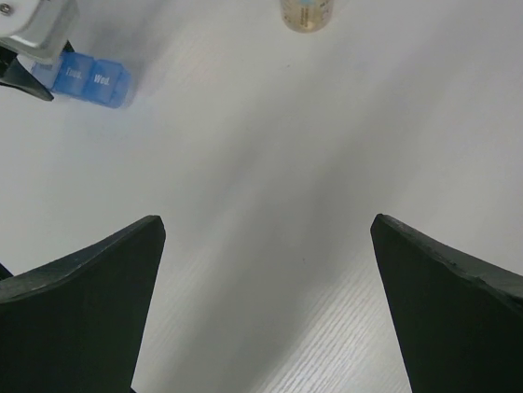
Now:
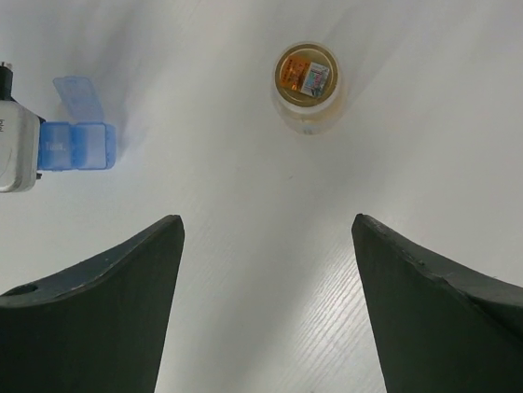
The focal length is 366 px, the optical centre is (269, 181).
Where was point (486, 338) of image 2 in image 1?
on the gripper
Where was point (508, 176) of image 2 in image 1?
[470, 64]
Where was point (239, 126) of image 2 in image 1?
[246, 26]
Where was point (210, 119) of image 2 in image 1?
[221, 20]
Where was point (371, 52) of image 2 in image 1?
out of view
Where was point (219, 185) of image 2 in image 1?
[226, 71]
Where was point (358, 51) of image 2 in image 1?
out of view
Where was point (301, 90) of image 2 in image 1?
out of view
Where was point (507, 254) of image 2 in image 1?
[474, 125]
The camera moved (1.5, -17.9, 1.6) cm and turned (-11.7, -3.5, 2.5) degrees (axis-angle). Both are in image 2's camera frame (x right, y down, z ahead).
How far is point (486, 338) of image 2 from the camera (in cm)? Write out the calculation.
Match in image 1: it moves with the camera, so can't triangulate
Estimated depth ≈ 5.8 cm
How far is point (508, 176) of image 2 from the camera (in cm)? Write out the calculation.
Match in image 1: (470, 64)
Lens distortion: small
Without the rotation = (470, 64) rotated by (11.7, 3.5, -2.5) degrees = (514, -43)
Parallax in y = -43 - 176 = -219 px
Pixels from centre = -43 - 181 = -224 px
Depth = (focal length · move down - pixels from centre · move ahead) / parallax = (366 · (-17.9) - (-224) · 1.6) / (-219) = (-6551.4 - (-358.4)) / (-219) = -6193 / (-219) = 28.3 cm
